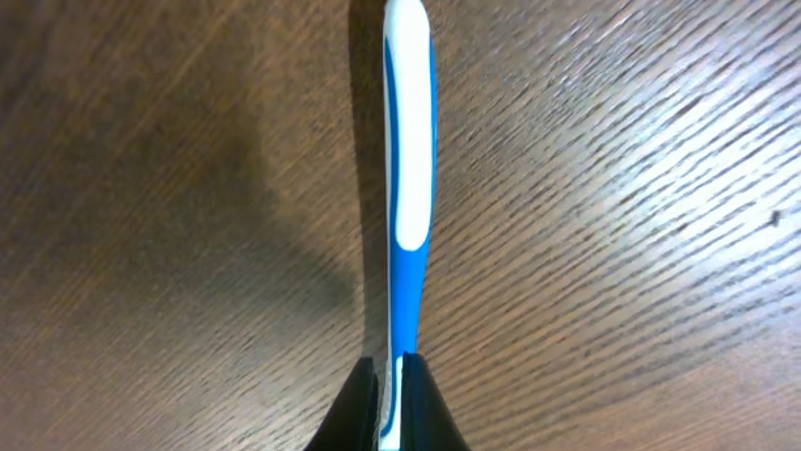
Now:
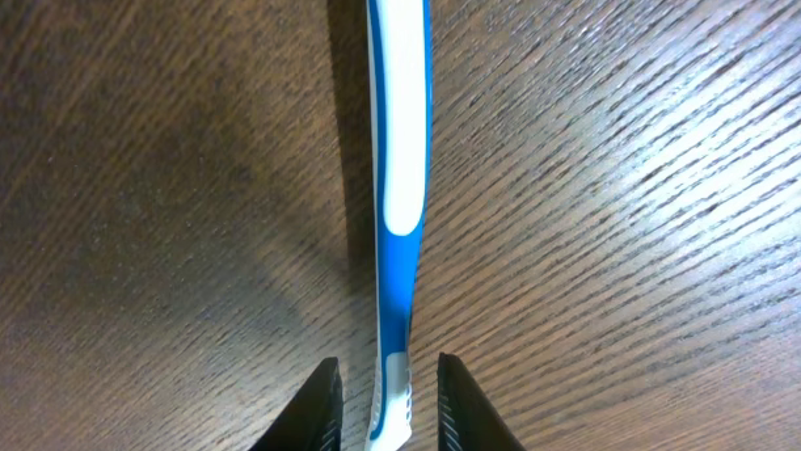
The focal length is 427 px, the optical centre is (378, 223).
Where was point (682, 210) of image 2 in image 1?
[656, 229]
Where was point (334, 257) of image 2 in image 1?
[351, 270]
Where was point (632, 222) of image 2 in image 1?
[613, 239]
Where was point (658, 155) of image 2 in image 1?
[633, 181]
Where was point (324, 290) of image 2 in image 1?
[341, 299]
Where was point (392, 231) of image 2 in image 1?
[402, 246]
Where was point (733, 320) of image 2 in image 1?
[708, 328]
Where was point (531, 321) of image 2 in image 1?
[526, 328]
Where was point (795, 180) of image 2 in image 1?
[753, 203]
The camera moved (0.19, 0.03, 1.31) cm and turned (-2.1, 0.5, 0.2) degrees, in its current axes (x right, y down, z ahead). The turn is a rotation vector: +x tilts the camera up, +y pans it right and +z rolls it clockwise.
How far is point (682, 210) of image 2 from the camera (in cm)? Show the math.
Match in image 1: (656, 229)
Lens distortion: small
Without the rotation = (656, 229) rotated by (2.1, -0.5, -0.2) degrees = (651, 212)
Shift in x = 651 - 682 = -31 px
Pixels from centre = 651 - 378 = 273 px
Depth = (focal length * move right - pixels from centre * move ahead) / shift = (427 * 0.19 - 273 * 1.31) / (-31) = (81.13 - 357.63) / (-31) = -276.5 / (-31) = 8.9 cm
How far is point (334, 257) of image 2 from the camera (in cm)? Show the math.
Match in image 1: (351, 270)
Lens distortion: small
Without the rotation = (351, 270) rotated by (2.1, -0.5, -0.2) degrees = (347, 254)
Shift in x = 347 - 334 = 13 px
Pixels from centre = 347 - 378 = -31 px
Depth = (focal length * move right - pixels from centre * move ahead) / shift = (427 * 0.19 - (-31) * 1.31) / 13 = (81.13 - (-40.61)) / 13 = 121.74 / 13 = 9.4 cm
